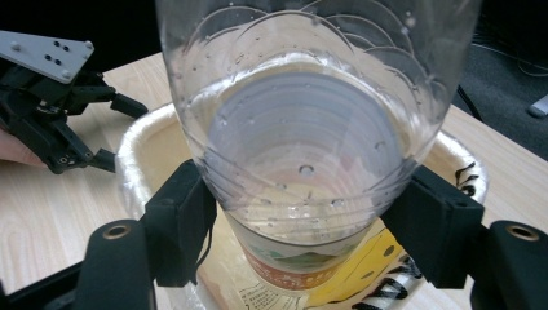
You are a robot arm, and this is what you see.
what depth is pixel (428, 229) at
8 cm from the camera.
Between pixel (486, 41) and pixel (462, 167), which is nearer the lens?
Pixel (462, 167) is closer to the camera.
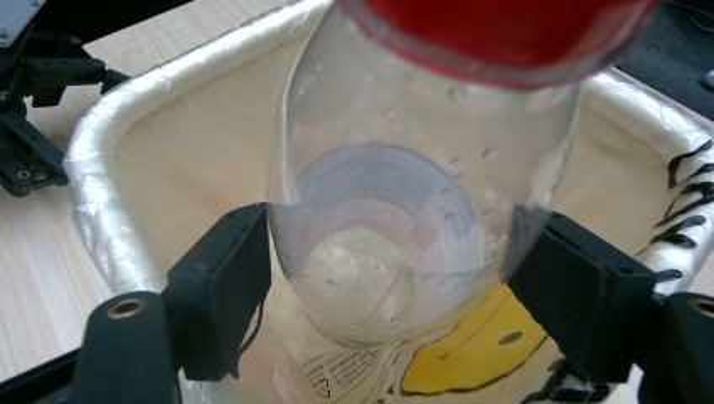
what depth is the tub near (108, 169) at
11 cm from the camera.
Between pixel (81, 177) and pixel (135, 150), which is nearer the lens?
Pixel (81, 177) is closer to the camera.
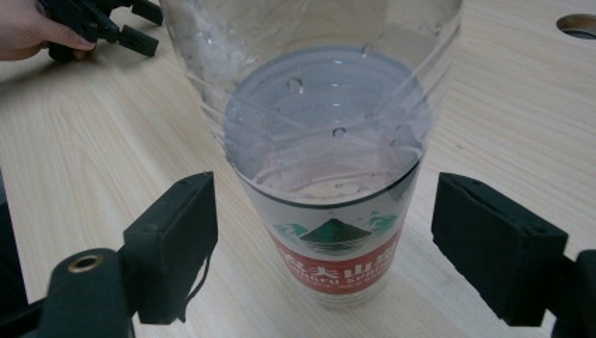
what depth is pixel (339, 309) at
17 cm from the camera.
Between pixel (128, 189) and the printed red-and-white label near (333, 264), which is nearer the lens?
The printed red-and-white label near (333, 264) is closer to the camera.
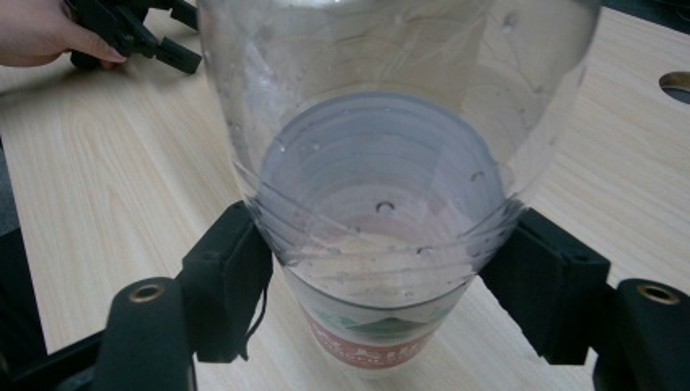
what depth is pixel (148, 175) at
30 cm from the camera.
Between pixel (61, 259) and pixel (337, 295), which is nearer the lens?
Pixel (337, 295) is closer to the camera.
